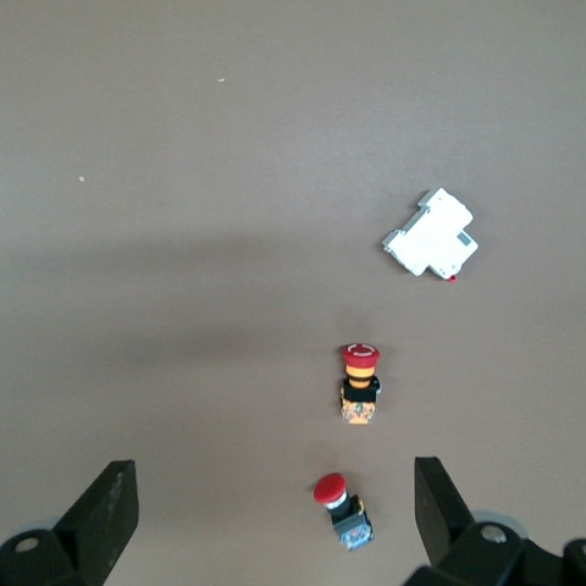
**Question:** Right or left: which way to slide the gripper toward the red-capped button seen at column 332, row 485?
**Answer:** Right

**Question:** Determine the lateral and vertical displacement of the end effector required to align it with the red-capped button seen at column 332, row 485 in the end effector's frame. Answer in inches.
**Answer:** Right 1.7 inches and down 7.3 inches

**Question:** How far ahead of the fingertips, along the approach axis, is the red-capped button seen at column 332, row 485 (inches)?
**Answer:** 12.9 inches

